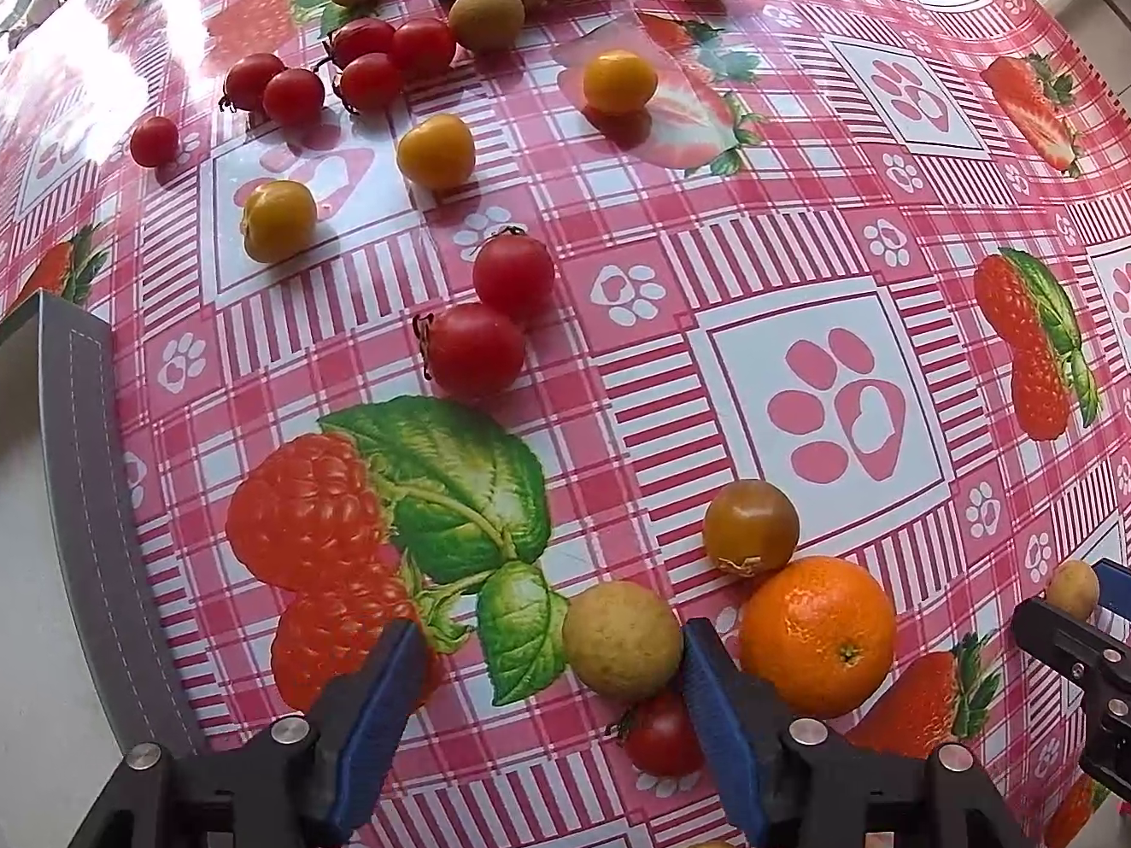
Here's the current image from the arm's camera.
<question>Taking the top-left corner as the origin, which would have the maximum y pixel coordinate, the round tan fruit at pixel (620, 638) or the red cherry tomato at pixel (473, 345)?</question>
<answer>The round tan fruit</answer>
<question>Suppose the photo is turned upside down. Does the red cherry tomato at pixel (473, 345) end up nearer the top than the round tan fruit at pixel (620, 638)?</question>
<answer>No</answer>
